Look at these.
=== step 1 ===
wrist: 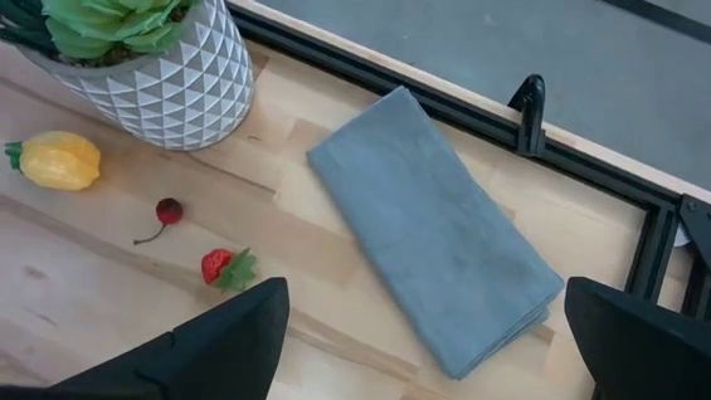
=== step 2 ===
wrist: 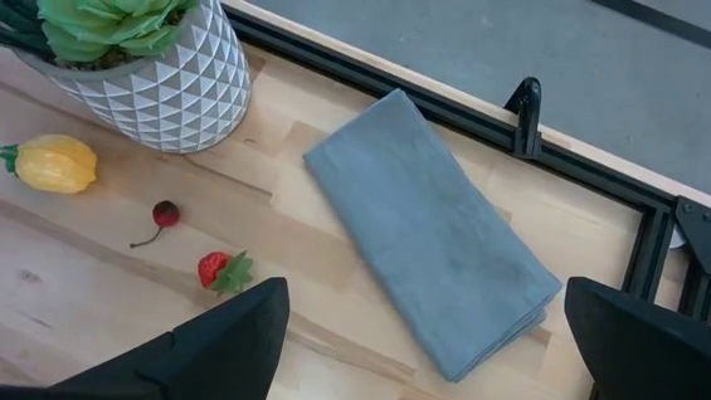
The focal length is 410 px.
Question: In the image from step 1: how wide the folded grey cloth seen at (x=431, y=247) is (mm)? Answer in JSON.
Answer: {"value_mm": 121}

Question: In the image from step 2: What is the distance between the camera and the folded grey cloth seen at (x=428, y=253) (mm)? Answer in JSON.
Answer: {"value_mm": 363}

